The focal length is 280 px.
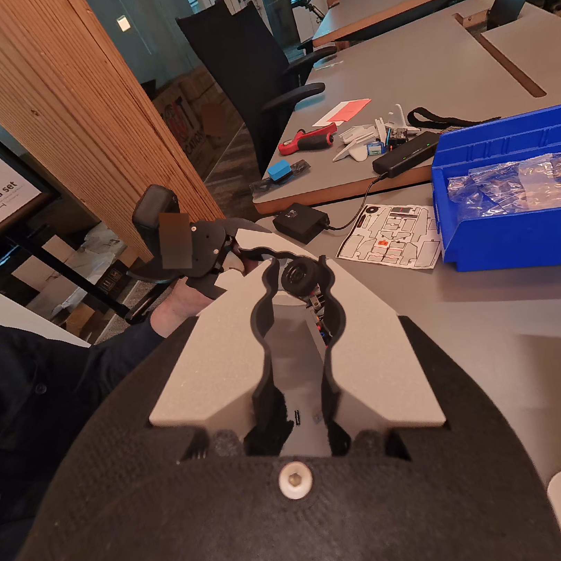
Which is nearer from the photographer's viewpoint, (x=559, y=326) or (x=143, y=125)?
(x=559, y=326)

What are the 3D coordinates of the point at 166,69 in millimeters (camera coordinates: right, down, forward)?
(-1190, -2233, 3127)

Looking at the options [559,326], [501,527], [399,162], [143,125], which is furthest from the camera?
[143,125]

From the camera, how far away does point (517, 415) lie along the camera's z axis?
0.818 ft

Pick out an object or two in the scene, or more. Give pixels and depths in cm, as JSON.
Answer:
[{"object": "bin", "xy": [507, 239], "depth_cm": 30.5}, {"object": "dark sleeve", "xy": [38, 387], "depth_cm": 36.1}]

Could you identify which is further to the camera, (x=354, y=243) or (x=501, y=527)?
(x=354, y=243)

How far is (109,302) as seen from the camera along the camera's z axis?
83.8 cm

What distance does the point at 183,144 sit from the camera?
2912 mm

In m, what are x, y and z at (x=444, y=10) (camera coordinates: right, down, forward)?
(0.684, -1.116, 1.138)

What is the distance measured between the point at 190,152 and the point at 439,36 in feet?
8.36

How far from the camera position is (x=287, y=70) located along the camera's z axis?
1390 millimetres

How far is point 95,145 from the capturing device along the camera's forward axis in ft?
1.65

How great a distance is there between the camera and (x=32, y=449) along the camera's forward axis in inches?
13.19

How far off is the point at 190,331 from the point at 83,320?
226.3cm

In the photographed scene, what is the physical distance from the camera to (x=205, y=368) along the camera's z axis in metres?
0.08

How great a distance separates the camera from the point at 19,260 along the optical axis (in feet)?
7.48

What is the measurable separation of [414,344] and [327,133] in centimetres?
72.0

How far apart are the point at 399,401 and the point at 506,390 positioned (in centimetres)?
29.6
